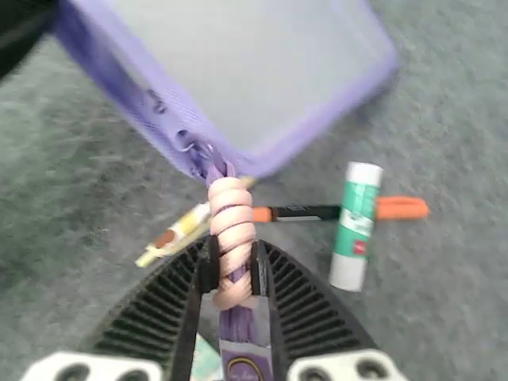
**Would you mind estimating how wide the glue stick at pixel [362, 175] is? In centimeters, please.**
approx. 2.2 centimeters

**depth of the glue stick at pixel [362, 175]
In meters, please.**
approx. 0.229 meters

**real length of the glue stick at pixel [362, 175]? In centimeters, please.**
approx. 8.2 centimeters

